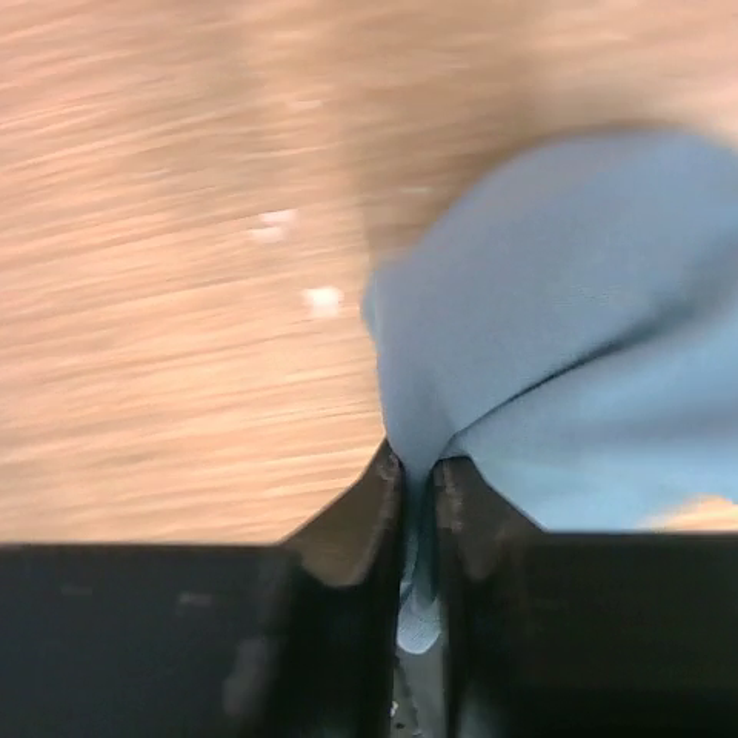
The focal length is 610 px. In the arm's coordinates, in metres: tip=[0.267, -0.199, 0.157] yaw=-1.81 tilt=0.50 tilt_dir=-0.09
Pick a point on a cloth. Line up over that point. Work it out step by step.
Cloth: pixel (646, 322)
Going straight down, the gripper lands at: (452, 291)
Error right in the picture ≈ 0.084 m
Error up in the picture ≈ -0.004 m
Picture right, in the arm's axes = (cos(yaw), sin(yaw)) = (cos(-1.81), sin(-1.81)) = (-0.237, -0.972)
Picture up, in the arm's axes = (-sin(yaw), cos(yaw)) = (0.972, -0.237)
Move = error right × picture right + error up × picture up = 0.084 × (-0.237, -0.972) + (-0.004) × (0.972, -0.237) = (-0.024, -0.081) m
Goal = tip + move = (0.267, -0.199) + (-0.024, -0.081) = (0.243, -0.280) m
Length of the move = √((-0.024)² + (-0.081)²) = 0.084 m
Already lined up (within 0.02 m)? 0.084 ≥ 0.02, so no
